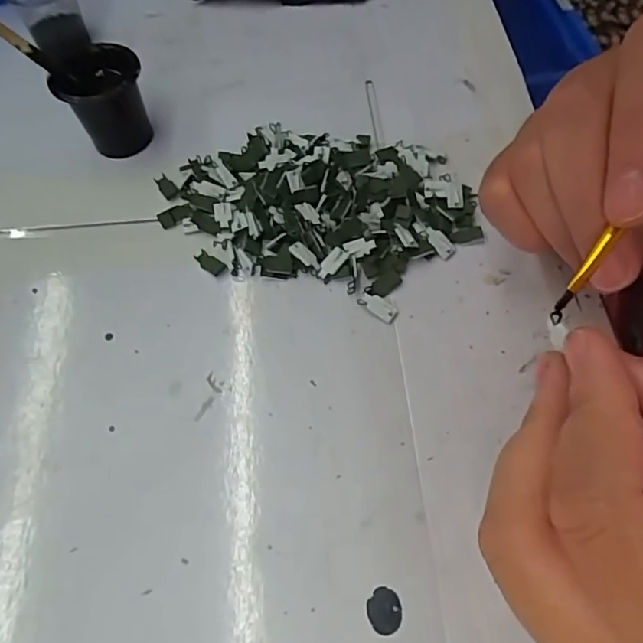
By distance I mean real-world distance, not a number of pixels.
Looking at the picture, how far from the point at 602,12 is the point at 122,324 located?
1.041 meters

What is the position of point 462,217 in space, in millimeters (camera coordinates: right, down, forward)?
(58, -42, 217)

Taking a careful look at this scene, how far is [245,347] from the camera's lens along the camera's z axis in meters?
0.197

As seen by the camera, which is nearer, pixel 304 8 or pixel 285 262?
pixel 285 262

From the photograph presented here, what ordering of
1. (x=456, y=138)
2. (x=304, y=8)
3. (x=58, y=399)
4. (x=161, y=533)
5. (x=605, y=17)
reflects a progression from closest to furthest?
(x=161, y=533), (x=58, y=399), (x=456, y=138), (x=304, y=8), (x=605, y=17)

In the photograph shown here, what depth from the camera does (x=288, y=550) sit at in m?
0.162

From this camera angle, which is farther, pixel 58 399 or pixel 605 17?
pixel 605 17

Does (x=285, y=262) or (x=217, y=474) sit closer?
(x=217, y=474)

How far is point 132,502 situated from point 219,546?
32 millimetres

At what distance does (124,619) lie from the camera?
0.154 m

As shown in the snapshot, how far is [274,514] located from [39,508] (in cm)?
7.6

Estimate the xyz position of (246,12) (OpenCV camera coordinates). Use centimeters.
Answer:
(-4.2, -17.4, 29.9)

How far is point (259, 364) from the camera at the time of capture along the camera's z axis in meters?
0.193

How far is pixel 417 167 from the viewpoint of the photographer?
22.7 cm

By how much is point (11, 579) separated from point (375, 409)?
12.4 cm

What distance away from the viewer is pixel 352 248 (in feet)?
0.685

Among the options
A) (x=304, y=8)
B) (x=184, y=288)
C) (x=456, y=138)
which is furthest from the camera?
(x=304, y=8)

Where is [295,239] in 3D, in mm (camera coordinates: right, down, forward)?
(-10, -32, 211)

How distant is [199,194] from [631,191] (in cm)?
16.2

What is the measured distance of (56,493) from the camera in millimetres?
173

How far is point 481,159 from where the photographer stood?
9.39 inches

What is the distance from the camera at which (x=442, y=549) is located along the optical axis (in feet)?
0.526

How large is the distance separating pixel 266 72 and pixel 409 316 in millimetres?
161
